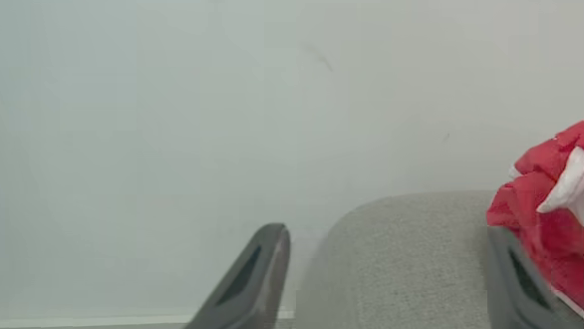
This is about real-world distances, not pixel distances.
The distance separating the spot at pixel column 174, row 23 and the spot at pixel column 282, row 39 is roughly 10.5 cm.
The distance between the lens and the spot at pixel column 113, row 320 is 68.9 cm.
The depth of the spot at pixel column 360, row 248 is 39.6 cm.
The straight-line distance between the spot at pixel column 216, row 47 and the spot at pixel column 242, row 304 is 47.5 cm.
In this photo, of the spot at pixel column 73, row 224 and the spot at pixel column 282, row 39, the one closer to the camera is the spot at pixel column 282, row 39.
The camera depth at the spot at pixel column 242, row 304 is 8.8 cm.
